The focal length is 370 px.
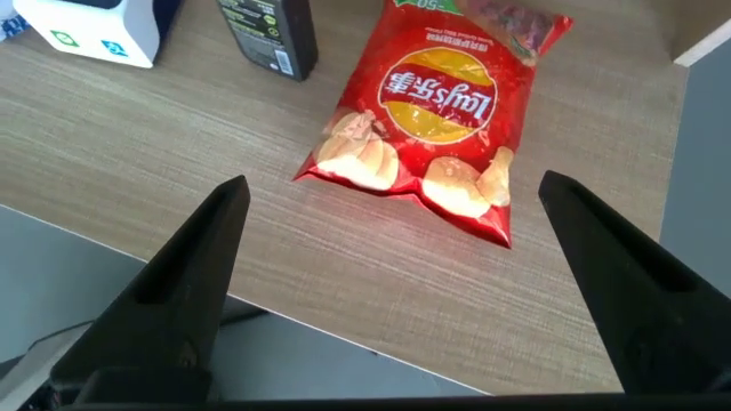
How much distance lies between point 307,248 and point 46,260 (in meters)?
1.125

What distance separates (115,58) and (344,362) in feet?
2.825

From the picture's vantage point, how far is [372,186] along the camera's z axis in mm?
276

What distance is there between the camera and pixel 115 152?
327 millimetres

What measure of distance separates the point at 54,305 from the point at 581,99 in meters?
1.289

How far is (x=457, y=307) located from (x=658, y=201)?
201 millimetres

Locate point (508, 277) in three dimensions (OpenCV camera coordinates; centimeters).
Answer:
(11.8, 6.1, 30.6)

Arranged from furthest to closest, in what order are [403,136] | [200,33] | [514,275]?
[200,33] → [514,275] → [403,136]

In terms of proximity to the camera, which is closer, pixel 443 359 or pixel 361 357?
pixel 443 359

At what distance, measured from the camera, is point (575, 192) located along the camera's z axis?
10.6 centimetres

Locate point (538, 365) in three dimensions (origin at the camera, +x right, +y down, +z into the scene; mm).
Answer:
(136, 127, 290)

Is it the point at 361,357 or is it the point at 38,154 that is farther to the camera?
the point at 361,357

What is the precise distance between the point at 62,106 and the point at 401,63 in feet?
1.008

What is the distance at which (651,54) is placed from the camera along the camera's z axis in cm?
35.6

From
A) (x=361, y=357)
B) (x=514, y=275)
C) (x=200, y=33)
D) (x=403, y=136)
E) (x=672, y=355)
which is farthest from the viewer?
(x=361, y=357)

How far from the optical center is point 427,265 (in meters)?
0.307

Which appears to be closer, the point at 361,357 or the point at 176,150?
the point at 176,150

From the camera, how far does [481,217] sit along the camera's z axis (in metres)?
0.265

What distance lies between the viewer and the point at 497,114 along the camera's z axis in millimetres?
266

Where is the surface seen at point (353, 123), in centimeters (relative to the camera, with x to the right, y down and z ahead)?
(-0.8, -5.8, 27.2)

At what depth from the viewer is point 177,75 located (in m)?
0.344

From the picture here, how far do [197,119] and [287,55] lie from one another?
0.102 metres

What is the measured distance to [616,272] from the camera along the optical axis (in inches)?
3.40
